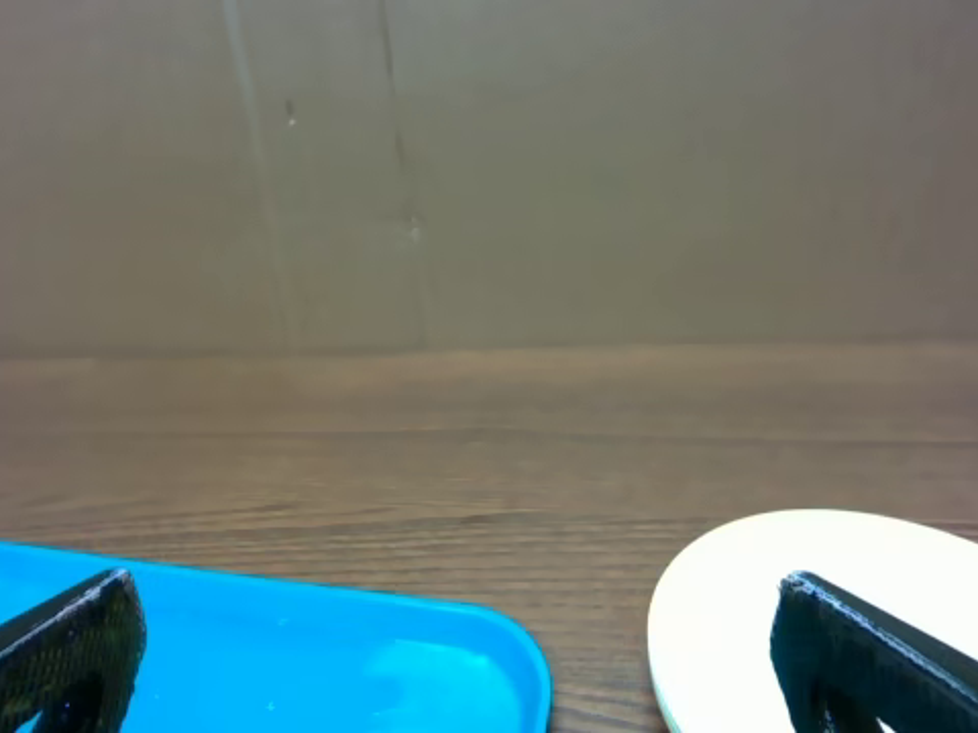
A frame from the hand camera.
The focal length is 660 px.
Operator: After going 10 cm forward, am I still short of the blue plate near (x=278, y=654)? True or false?
Robot: True.
Operator: For the fingers to point straight at the blue plate near (x=278, y=654), how much horizontal and vertical travel is needed in centimetres? Digits only. Positive means right and down.
Robot: -9, 20
